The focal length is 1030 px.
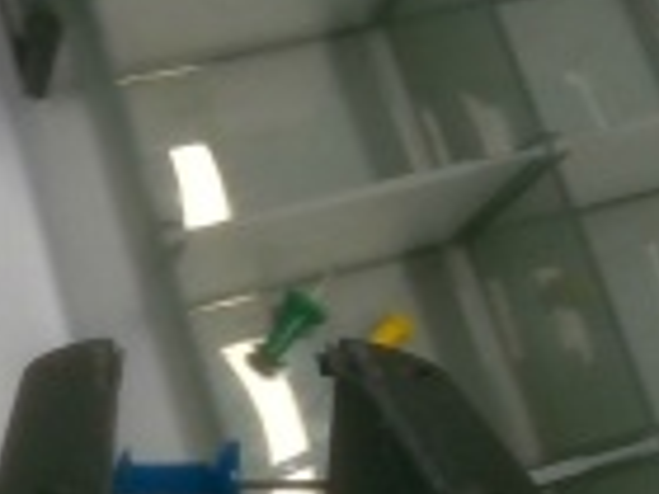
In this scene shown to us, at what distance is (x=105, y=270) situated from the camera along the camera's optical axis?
18.9 centimetres

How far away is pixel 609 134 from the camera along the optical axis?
0.175 metres

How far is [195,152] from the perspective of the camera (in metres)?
0.201

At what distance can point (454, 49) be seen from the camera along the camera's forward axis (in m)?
0.192

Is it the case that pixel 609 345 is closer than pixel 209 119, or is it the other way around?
pixel 609 345

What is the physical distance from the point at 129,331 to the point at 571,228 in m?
0.077

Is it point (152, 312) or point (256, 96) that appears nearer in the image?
point (152, 312)

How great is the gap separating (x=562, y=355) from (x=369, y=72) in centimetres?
7.0

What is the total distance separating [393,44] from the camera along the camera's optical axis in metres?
0.214

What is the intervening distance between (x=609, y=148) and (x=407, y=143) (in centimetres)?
4.3

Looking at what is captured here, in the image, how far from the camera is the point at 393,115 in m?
0.213

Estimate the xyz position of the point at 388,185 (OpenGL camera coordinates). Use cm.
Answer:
(0.8, 0.9, -16.2)

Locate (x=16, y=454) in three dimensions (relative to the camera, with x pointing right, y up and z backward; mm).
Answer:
(-24, -16, -77)

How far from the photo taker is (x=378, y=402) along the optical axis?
0.087m

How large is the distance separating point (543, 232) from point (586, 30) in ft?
0.228

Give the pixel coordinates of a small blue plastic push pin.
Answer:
(185, 482)

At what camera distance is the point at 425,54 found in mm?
203

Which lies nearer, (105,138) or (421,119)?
(105,138)
